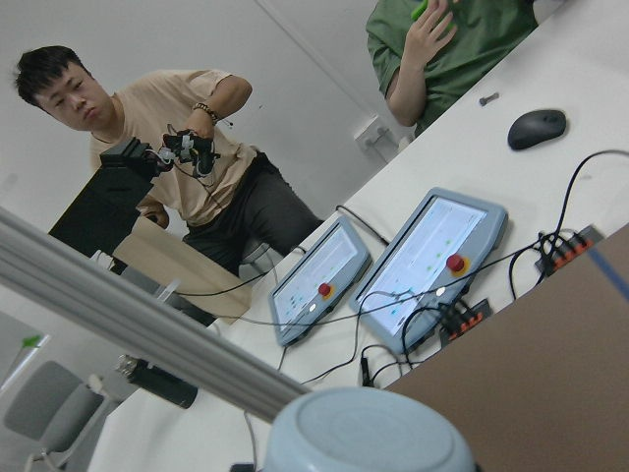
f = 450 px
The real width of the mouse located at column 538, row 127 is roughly 6.0 centimetres.
